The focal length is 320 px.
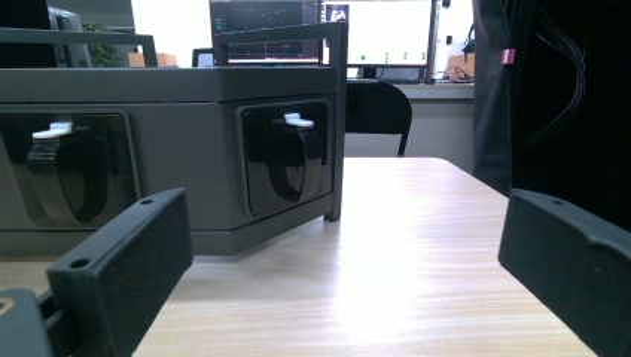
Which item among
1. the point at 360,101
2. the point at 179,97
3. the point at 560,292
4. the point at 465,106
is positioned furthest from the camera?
the point at 465,106

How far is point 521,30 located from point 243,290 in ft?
4.517

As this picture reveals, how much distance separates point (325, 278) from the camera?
0.219 metres

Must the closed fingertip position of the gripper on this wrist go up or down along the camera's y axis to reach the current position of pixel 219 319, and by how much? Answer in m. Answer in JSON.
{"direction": "down", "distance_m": 0.073}

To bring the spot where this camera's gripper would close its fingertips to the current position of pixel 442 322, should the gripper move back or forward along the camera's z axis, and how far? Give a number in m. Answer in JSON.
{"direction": "forward", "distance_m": 0.067}

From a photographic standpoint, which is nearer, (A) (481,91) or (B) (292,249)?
(B) (292,249)

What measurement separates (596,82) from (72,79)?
1397 mm

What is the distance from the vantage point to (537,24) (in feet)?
3.811

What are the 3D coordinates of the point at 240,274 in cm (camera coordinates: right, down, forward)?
(-5.2, 6.6, 22.4)

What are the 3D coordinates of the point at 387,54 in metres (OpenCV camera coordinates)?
(0.395, -0.675, 1.757)

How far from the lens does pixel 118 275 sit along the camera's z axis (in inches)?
2.50

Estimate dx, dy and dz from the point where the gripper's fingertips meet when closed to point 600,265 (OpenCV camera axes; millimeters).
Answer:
(51, 12, -45)

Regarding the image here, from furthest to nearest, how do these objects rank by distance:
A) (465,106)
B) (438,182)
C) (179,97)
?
(465,106)
(438,182)
(179,97)

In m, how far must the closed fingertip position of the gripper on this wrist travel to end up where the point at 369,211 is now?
0.220

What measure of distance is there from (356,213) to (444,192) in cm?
12.4

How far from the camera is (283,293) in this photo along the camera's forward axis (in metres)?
0.204

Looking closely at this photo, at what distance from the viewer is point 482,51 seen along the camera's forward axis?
4.225 feet

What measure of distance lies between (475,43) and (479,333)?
142.4 centimetres

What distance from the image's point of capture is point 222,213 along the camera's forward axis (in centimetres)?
22.9

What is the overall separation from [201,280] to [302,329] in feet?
0.270

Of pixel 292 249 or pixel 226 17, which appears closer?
pixel 292 249

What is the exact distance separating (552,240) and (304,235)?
214 mm

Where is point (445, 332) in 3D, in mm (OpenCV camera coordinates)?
(70, 82, 172)

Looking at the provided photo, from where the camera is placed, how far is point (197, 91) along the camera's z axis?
207 millimetres

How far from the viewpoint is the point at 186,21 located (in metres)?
3.581

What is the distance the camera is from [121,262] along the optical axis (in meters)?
0.065

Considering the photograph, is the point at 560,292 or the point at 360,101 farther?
the point at 360,101
